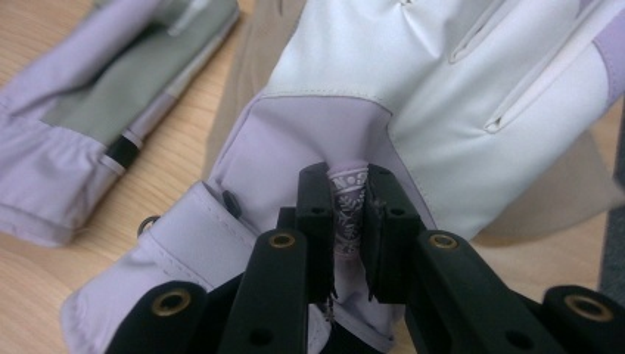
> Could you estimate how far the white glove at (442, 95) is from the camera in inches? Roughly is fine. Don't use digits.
four inches
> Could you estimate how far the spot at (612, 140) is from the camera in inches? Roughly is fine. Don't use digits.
eight inches
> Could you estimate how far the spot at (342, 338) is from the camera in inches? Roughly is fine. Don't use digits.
four inches
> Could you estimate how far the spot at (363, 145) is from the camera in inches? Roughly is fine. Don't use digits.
four inches
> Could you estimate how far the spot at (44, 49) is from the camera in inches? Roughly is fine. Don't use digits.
eleven inches
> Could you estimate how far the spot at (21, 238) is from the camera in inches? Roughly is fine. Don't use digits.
seven inches
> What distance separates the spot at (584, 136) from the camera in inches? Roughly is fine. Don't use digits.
eight inches
